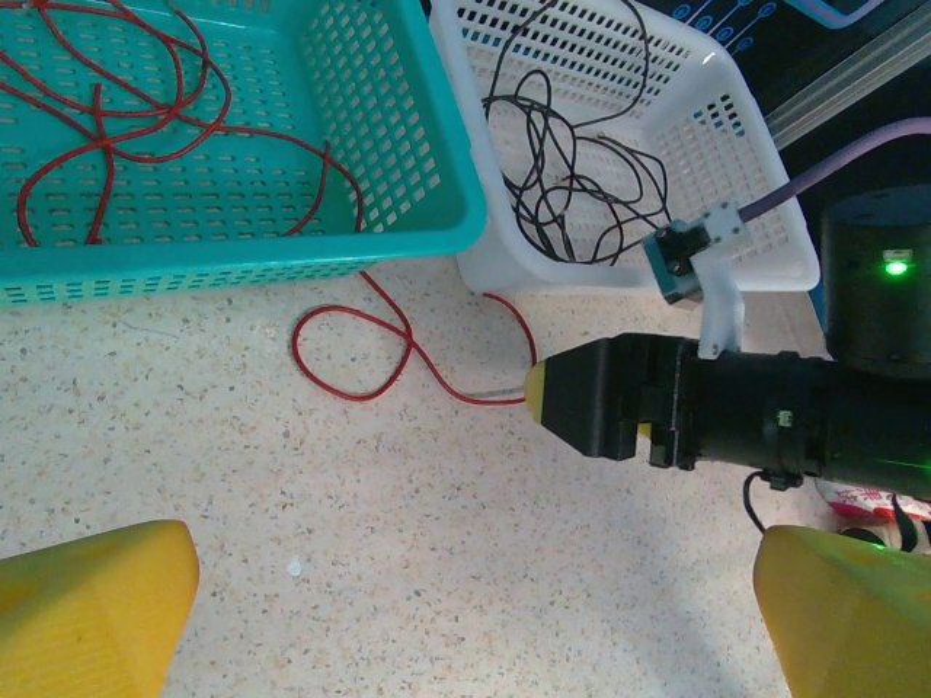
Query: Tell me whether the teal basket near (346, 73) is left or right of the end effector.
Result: Left, that's it.
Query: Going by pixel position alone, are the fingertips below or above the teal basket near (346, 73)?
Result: In the image, the fingertips are below the teal basket near (346, 73).
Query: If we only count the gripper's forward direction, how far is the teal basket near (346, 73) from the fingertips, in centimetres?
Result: The teal basket near (346, 73): 33.7 centimetres.
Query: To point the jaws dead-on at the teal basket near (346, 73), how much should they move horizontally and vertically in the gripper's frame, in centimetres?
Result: Shift 8.4 centimetres left and 6.6 centimetres up.
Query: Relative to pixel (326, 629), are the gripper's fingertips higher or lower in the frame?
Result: The gripper's fingertips are higher in the frame.
